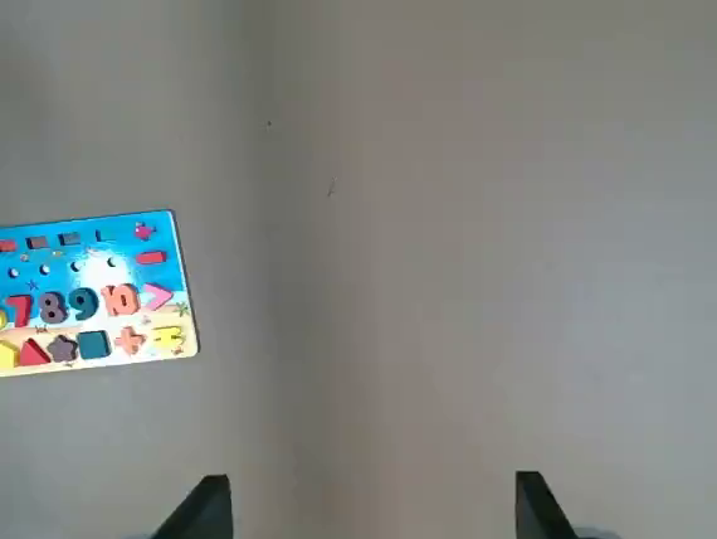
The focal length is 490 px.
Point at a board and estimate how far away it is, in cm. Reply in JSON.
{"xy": [93, 289], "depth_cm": 58.4}
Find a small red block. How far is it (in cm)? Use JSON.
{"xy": [32, 355], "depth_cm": 60.0}
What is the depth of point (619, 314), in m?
0.59
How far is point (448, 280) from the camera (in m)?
0.58
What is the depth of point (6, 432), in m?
0.62
